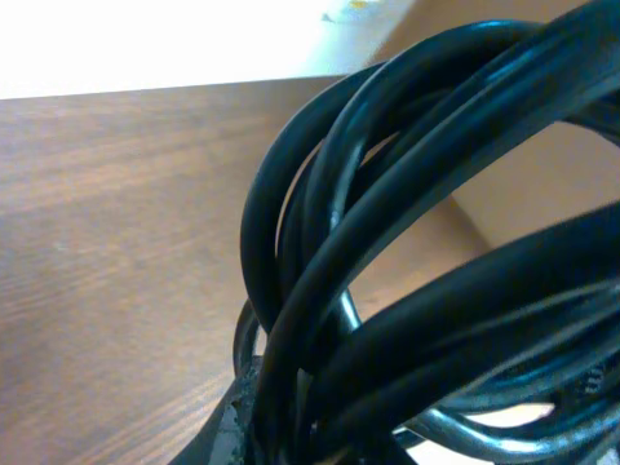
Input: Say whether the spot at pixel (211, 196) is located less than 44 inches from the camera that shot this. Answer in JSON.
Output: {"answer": true}
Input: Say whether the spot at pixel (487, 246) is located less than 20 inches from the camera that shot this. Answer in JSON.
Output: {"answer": false}
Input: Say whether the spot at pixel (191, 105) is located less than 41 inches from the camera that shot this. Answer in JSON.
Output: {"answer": true}
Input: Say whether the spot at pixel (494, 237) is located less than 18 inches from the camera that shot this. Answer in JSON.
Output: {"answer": false}
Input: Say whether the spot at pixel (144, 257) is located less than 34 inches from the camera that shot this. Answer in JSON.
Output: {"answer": true}
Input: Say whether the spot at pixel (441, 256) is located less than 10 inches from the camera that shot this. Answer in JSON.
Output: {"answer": false}
